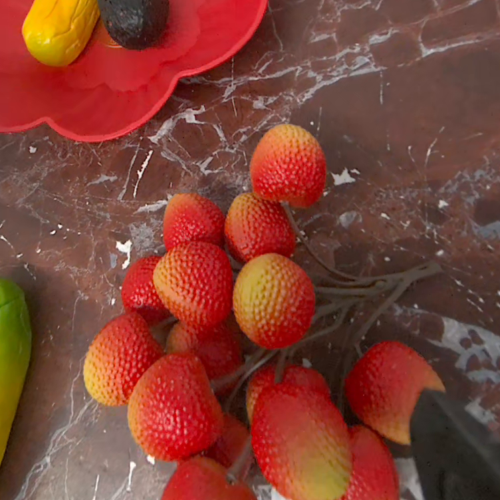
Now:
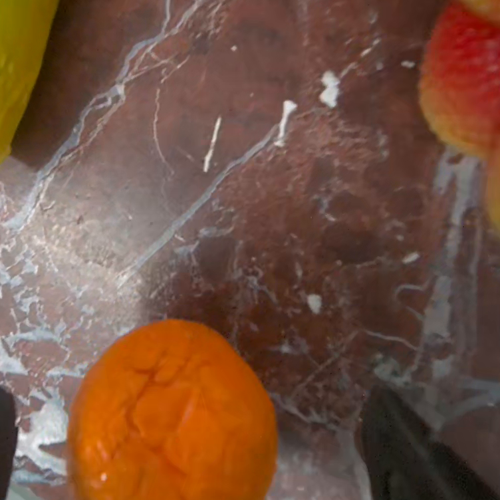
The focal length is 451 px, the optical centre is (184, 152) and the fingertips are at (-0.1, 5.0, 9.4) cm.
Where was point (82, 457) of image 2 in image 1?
out of view
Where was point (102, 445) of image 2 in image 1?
out of view
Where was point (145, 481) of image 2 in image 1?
out of view
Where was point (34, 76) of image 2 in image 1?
out of view
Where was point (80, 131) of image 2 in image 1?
[25, 488]
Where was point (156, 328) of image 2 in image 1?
out of view
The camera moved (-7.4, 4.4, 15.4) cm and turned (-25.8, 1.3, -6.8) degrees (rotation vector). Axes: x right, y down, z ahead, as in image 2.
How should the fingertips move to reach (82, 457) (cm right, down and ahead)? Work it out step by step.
In image 1: out of view, so can't triangulate
Depth ~ 9.7 cm
Right of the camera ~ -2.2 cm
Down from the camera ~ 6.1 cm
From the fingertips = (right, down, depth) - fingertips = (-2.2, 6.1, 9.7) - (-0.1, 5.0, 9.4) = (-2.1, 1.1, 0.3) cm
If I closed now, would that point be between the fingertips? maybe
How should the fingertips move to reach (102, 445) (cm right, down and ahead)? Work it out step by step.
In image 1: out of view, so can't triangulate
Depth ~ 9.5 cm
Right of the camera ~ -1.7 cm
Down from the camera ~ 5.8 cm
From the fingertips = (right, down, depth) - fingertips = (-1.7, 5.8, 9.5) - (-0.1, 5.0, 9.4) = (-1.6, 0.8, 0.1) cm
If I closed now, would that point be between the fingertips? yes
